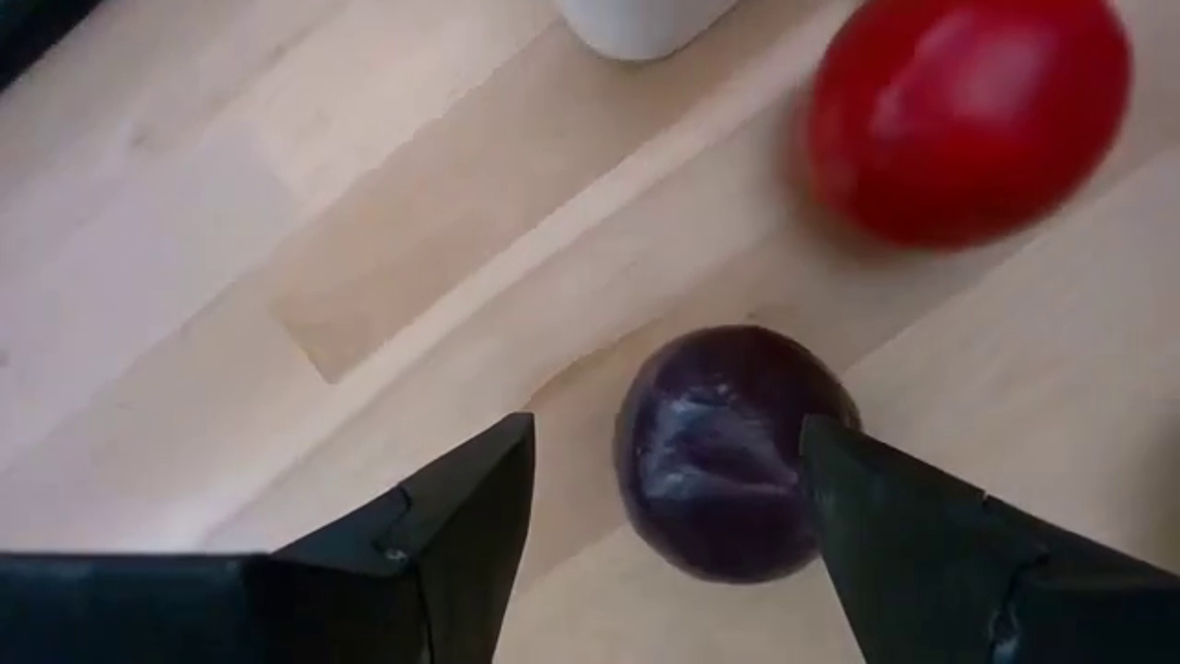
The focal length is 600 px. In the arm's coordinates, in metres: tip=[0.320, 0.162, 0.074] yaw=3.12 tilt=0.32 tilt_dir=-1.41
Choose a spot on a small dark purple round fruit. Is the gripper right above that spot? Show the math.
Small dark purple round fruit: at (710, 452)
Going straight down, the gripper lands at: (647, 413)
Gap right in the image ≈ 0.015 m
Gap up in the image ≈ -0.009 m
Image right, in the arm's axes = (cos(yaw), sin(yaw)) = (cos(3.12), sin(3.12)) = (-1.000, 0.022)
Image up, in the arm's axes = (-sin(yaw), cos(yaw)) = (-0.022, -1.000)
Move = gap right * image right + gap up * image up = 0.015 * (-1.000, 0.022) + (-0.009) * (-0.022, -1.000) = (-0.015, 0.009) m
Target = tip + move = (0.320, 0.162) + (-0.015, 0.009) = (0.305, 0.171) m
Length of the move = sqrt((-0.015)^2 + 0.009^2) = 0.017 m
Lined up (within 0.02 m)? 0.017 < 0.02, so yes
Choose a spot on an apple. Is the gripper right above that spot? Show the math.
Apple: at (968, 111)
Going straight down, the gripper lands at: (647, 413)
Gap right in the image ≈ 0.070 m
Gap up in the image ≈ 0.067 m
Image right, in the arm's axes = (cos(yaw), sin(yaw)) = (cos(3.12), sin(3.12)) = (-1.000, 0.022)
Image up, in the arm's axes = (-sin(yaw), cos(yaw)) = (-0.022, -1.000)
Move = gap right * image right + gap up * image up = 0.070 * (-1.000, 0.022) + 0.067 * (-0.022, -1.000) = (-0.071, -0.065) m
Target = tip + move = (0.320, 0.162) + (-0.071, -0.065) = (0.249, 0.097) m
Length of the move = sqrt((-0.071)^2 + (-0.065)^2) = 0.096 m
Lined up (within 0.02 m)? 0.096 >= 0.02, so no
